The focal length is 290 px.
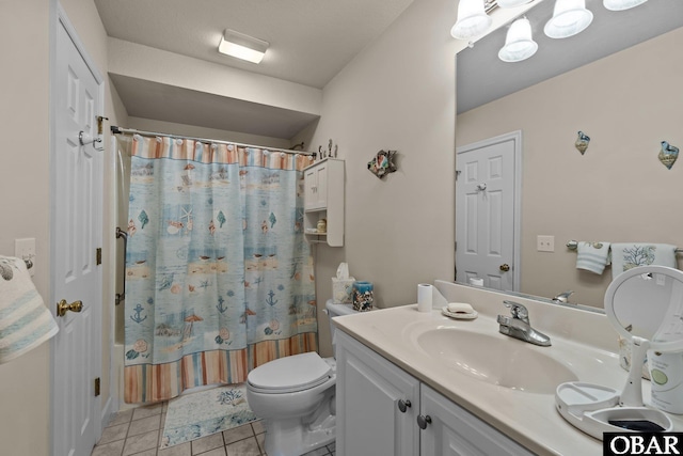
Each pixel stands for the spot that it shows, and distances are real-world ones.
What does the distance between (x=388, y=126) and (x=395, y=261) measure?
0.81 m

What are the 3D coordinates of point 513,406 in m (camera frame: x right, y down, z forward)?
(0.36, 0.37, 0.61)

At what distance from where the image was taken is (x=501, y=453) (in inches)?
22.4

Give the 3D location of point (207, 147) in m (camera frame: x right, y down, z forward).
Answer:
(-1.06, -0.63, 2.29)

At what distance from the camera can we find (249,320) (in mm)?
2432

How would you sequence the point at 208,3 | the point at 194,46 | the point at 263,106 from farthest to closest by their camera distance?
1. the point at 263,106
2. the point at 194,46
3. the point at 208,3

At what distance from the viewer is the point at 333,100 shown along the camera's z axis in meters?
2.38

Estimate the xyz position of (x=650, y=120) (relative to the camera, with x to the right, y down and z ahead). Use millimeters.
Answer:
(841, -293, 789)

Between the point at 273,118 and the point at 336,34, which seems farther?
the point at 273,118

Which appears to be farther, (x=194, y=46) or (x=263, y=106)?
(x=263, y=106)

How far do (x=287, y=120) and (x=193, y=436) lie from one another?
2459 mm

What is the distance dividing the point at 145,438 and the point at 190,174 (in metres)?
1.73

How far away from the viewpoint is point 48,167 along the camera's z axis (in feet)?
3.48

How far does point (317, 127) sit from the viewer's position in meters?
2.65

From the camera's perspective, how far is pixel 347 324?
114cm

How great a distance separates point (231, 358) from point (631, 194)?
252 cm

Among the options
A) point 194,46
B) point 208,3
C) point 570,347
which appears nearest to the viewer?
point 570,347

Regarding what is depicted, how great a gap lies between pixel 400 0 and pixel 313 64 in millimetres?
816

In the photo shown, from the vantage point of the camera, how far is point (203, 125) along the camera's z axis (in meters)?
2.79

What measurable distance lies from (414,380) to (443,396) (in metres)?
0.10

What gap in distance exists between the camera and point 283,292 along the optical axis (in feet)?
8.30

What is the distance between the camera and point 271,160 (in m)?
2.52

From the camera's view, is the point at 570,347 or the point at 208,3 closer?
the point at 570,347
